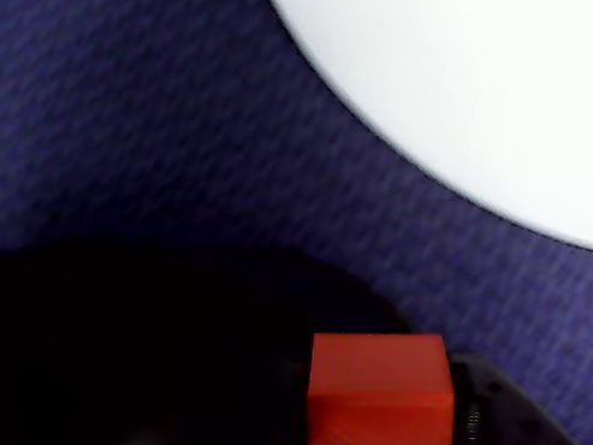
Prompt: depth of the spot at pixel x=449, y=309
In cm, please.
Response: approximately 21.1cm

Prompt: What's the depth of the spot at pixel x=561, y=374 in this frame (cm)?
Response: approximately 20.3cm

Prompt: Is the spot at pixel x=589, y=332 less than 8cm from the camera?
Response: no

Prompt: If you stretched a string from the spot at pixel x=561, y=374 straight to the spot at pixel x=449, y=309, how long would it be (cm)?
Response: approximately 4.5cm

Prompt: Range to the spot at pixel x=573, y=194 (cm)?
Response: approximately 18.8cm

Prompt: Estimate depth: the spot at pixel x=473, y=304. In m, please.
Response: approximately 0.209m

